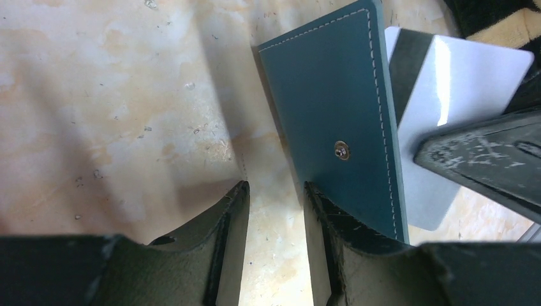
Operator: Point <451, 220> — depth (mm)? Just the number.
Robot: 280
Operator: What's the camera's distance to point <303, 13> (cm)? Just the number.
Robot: 16.2
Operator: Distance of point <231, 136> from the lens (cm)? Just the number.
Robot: 14.7
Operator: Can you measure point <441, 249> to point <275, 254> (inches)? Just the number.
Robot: 5.8
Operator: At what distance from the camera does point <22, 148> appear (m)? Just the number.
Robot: 0.104
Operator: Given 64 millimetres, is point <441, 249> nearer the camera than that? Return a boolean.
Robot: True
